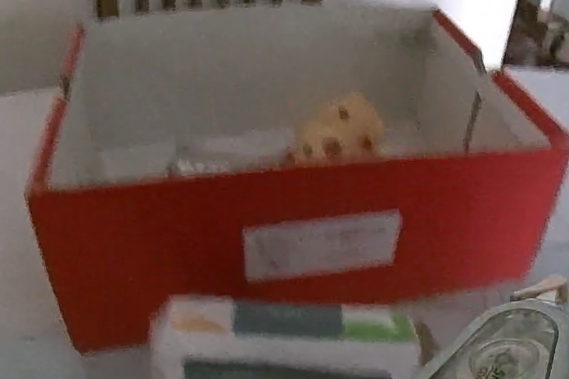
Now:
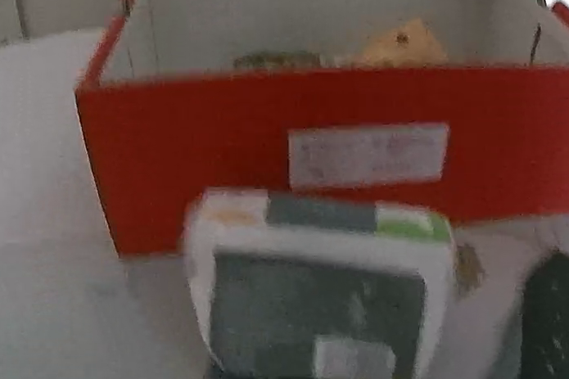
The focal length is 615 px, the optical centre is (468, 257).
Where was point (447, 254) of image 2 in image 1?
[412, 350]
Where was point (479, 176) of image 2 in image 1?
[429, 256]
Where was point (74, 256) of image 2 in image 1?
[30, 351]
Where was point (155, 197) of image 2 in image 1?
[112, 295]
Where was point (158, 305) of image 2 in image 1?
out of view
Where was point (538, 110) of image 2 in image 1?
[486, 192]
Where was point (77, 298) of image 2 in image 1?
out of view
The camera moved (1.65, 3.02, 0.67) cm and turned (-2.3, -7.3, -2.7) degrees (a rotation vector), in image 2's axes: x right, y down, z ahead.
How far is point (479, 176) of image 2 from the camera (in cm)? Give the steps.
In image 1: (429, 256)
Lens distortion: small
Corrected for the turn = (429, 256) rotated by (2.3, 7.3, 2.7) degrees = (508, 231)
Shift in y = 231 - 176 = 55 px
Pixels from centre = 231 - 257 = -26 px
Depth = (focal length * move down - pixels from centre * move ahead) / shift = (615 * 3.02 - (-26) * 0.67) / 55 = (1857.3 - (-17.42)) / 55 = 1874.72 / 55 = 34.1 cm
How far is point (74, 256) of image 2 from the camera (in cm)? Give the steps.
In image 1: (30, 351)
Lens distortion: too large to triangulate
Estimated depth ~ 29.6 cm
